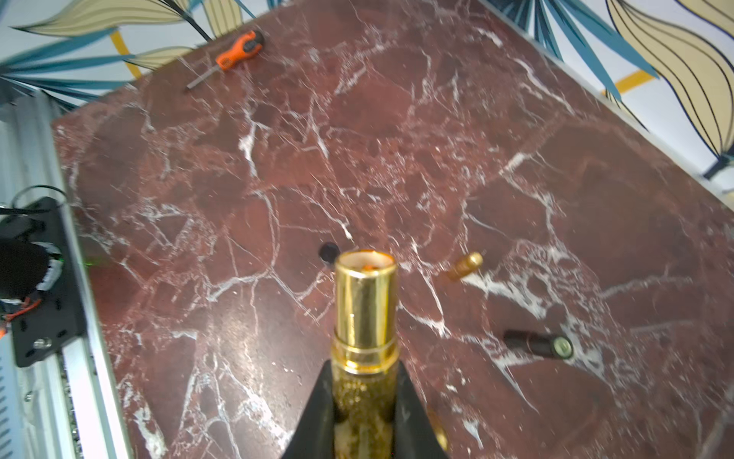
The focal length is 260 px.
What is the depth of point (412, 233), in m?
0.32
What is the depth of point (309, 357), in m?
0.28
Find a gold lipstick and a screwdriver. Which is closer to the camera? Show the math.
Gold lipstick: pixel (365, 351), depth ≈ 6.6 cm
Screwdriver: pixel (248, 45), depth ≈ 41.7 cm
Depths: 6.6 < 41.7
Answer: gold lipstick
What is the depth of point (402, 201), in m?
0.34
